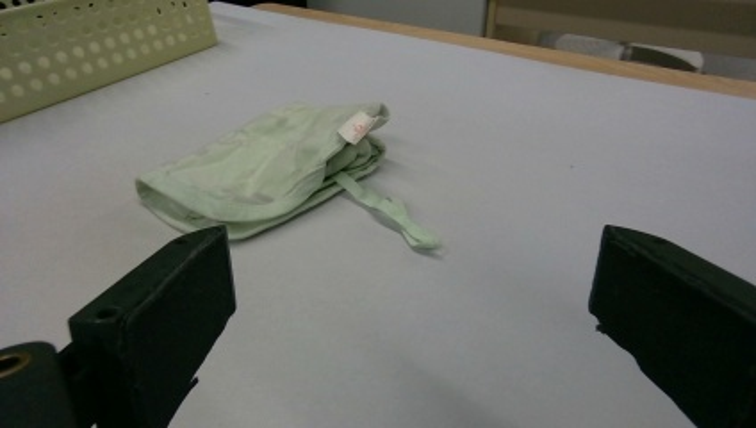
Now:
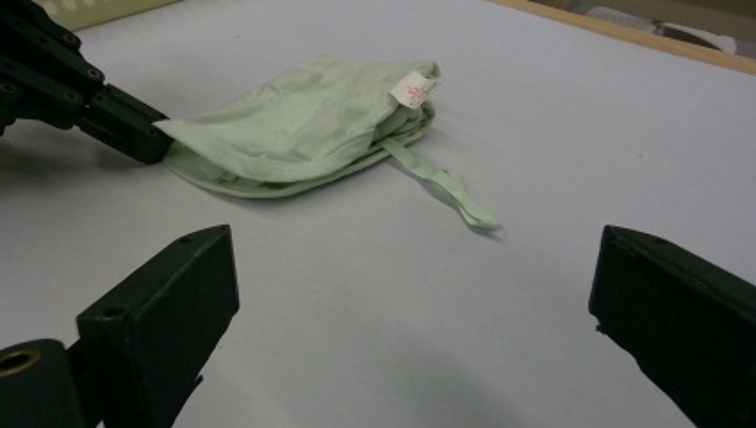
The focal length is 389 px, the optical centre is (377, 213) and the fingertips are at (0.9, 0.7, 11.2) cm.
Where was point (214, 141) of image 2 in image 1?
[189, 189]
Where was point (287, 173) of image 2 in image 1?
[252, 213]
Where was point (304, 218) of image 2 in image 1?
[263, 253]
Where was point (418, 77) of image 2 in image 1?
[363, 117]
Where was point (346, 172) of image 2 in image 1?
[304, 207]
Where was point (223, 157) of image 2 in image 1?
[196, 203]
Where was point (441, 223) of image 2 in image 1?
[386, 247]
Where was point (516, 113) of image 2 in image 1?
[464, 141]
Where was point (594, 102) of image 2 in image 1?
[536, 125]
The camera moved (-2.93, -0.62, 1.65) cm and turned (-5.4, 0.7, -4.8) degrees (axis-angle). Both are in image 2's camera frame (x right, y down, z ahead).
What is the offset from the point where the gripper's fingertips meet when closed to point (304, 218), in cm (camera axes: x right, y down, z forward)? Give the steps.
In image 1: (263, 253)
Lens distortion: small
Without the rotation = (263, 253) rotated by (5.4, -0.7, 4.8) degrees = (257, 206)
Shift in x = 257 - 304 = -47 px
Pixels from centre = 257 - 377 = -120 px
Depth = (focal length · move right - pixels from centre · move ahead) / shift = (389 · (-2.93) - (-120) · 1.65) / (-47) = (-1139.77 - (-198)) / (-47) = -941.77 / (-47) = 20.0 cm
Right of the camera = (x - centre x) · depth / focal length = (304 - 377) · 20.0 / 389 = -3.8 cm
Down from the camera = (y - centre y) · depth / focal length = (218 - 213) · 20.0 / 389 = 0.3 cm
Offset = (right, down, depth) - fingertips = (-3.8, 0.3, 20.0) - (0.9, 0.7, 11.2) = (-4.7, -0.4, 8.8) cm
Between the fingers? no
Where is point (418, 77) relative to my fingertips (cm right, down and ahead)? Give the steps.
In image 1: (363, 117)
Lens distortion: small
Without the rotation = (363, 117) rotated by (5.4, -0.7, 4.8) degrees = (368, 76)
Shift in x = 368 - 418 = -50 px
Pixels from centre = 368 - 377 = -9 px
Depth = (focal length · move right - pixels from centre · move ahead) / shift = (389 · (-2.93) - (-9) · 1.65) / (-50) = (-1139.77 - (-14.85)) / (-50) = -1124.92 / (-50) = 22.5 cm
Right of the camera = (x - centre x) · depth / focal length = (418 - 377) · 22.5 / 389 = 2.4 cm
Down from the camera = (y - centre y) · depth / focal length = (77 - 213) · 22.5 / 389 = -7.9 cm
Offset = (right, down, depth) - fingertips = (2.4, -7.9, 22.5) - (0.9, 0.7, 11.2) = (1.5, -8.6, 11.3) cm
Between the fingers? no
